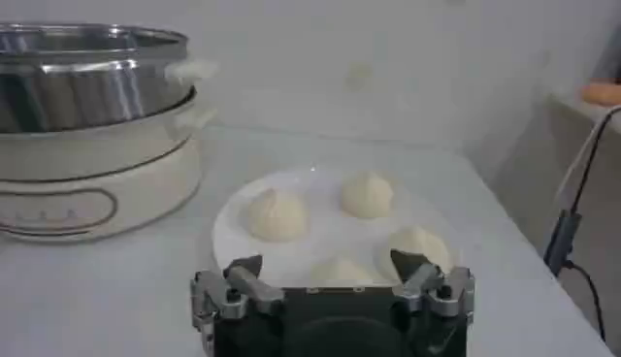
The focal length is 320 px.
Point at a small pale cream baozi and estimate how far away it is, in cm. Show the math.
Location: (277, 210)
Edge pixels: (246, 215), (306, 215)
Size in the image = 306 - 246 = 60 px
Real size ≈ 8.1 cm
Distance from the camera = focal length * real size / size in the image = 320 * 8.1 / 60 = 43.2 cm
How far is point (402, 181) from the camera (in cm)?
57.3
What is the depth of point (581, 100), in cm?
54.7
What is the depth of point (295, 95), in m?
0.709
